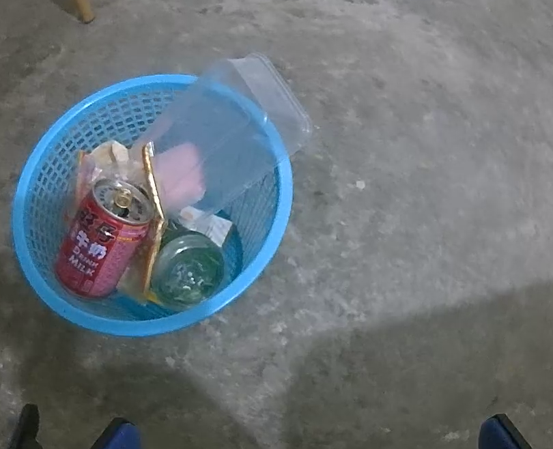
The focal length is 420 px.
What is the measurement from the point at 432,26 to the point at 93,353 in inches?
32.43

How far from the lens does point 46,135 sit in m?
0.35

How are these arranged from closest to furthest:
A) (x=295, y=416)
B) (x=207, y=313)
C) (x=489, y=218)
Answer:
(x=207, y=313) → (x=295, y=416) → (x=489, y=218)

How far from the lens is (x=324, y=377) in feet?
1.59

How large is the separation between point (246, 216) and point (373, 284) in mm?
215

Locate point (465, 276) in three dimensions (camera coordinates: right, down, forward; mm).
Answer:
(266, 67, 550)

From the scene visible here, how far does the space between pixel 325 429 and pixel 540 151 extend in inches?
24.18

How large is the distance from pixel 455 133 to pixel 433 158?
7.7cm

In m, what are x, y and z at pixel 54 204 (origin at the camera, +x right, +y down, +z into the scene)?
(-0.214, -0.029, 0.368)

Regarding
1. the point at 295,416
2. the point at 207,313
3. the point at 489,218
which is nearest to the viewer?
the point at 207,313

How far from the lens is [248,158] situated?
35.2cm

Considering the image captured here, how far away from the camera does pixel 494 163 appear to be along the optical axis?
0.63 metres

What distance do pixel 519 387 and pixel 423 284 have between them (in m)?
0.21

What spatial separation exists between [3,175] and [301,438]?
578 millimetres

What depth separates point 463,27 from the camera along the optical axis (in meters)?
0.76

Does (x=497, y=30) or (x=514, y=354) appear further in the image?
(x=497, y=30)

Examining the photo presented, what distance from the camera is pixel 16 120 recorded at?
591mm

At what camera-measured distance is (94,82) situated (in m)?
0.62

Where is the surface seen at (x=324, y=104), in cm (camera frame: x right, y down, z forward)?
(7.1, -18.8, 63.4)

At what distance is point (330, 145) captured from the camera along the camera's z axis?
0.61 m

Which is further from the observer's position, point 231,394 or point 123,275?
point 231,394

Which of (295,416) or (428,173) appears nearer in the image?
(295,416)

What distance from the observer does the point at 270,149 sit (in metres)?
0.35
